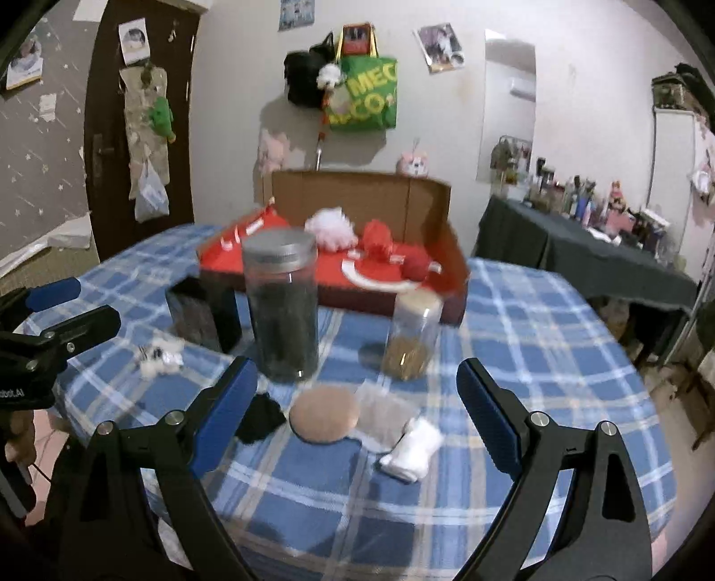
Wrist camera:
Give the depth of the spot at (233, 338) relative to the camera.
a) 54.5cm b) 26.6cm
-> b)
Check: the spot at (483, 327) nearer than 10cm to camera?
a) Yes b) No
-> b)
Estimate the true distance between the spot at (415, 318) and the spot at (233, 338).
a) 18.5cm b) 31.4cm
-> a)
Depth of the spot at (294, 375) from the viewer?
a) 12.2cm b) 42.7cm c) 22.8cm
-> c)
What's the distance from my viewpoint to the spot at (369, 109)?
a) 102.3cm b) 57.6cm c) 18.2cm d) 32.4cm
-> a)
